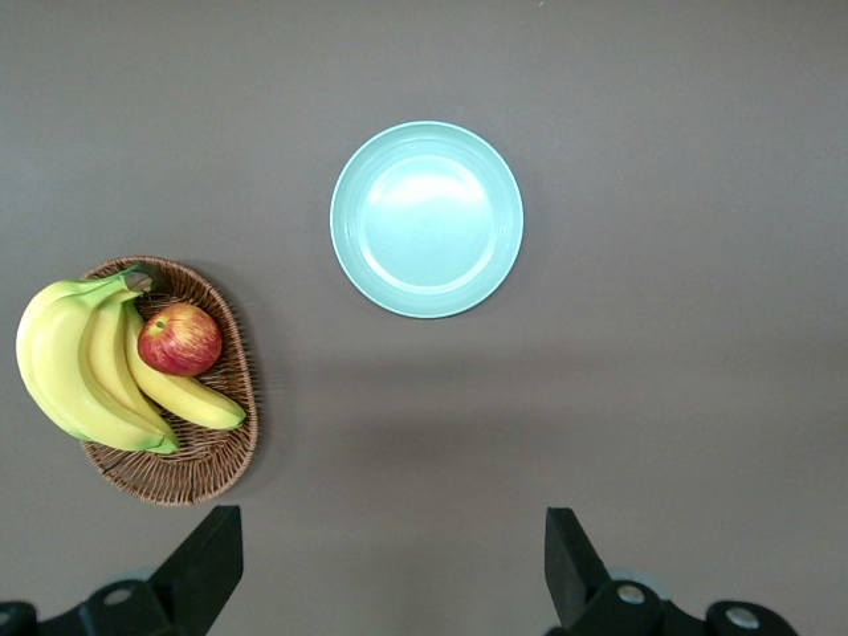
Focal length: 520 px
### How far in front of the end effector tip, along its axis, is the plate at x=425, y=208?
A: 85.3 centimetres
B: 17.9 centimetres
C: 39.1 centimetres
C

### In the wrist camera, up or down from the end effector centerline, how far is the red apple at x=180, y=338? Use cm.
Up by 1.8 centimetres.

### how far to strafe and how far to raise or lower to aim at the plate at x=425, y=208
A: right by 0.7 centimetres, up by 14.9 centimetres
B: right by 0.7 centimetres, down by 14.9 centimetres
A

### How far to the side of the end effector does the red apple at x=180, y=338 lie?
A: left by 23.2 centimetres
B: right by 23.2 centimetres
A

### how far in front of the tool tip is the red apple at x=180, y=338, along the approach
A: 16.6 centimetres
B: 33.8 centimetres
B

